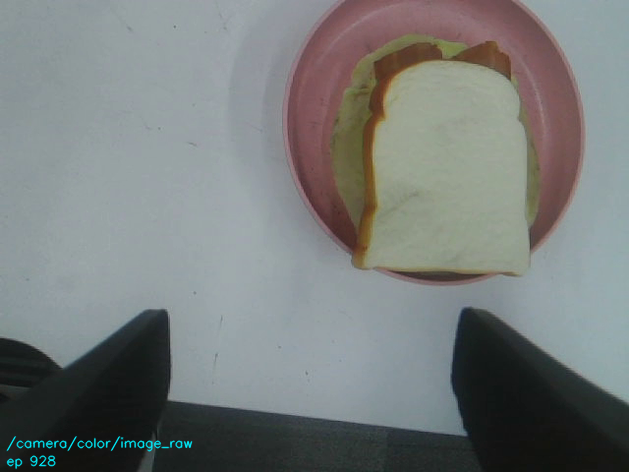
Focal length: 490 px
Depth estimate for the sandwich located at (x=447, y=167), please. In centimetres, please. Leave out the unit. 30.4
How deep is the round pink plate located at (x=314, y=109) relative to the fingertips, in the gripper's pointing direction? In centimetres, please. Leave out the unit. 23.9
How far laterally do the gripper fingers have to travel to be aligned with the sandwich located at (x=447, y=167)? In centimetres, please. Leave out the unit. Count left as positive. -8.6
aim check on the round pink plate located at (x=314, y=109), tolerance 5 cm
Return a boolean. True
